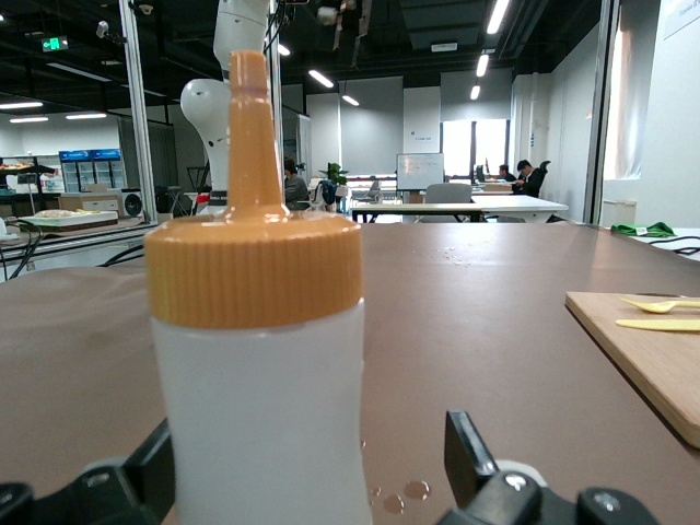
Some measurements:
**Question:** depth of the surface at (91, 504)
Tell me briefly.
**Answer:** Around 3.7 inches.

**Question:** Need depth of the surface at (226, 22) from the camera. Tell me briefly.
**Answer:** About 28.1 inches from the camera.

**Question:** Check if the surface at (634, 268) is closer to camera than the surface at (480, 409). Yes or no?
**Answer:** no

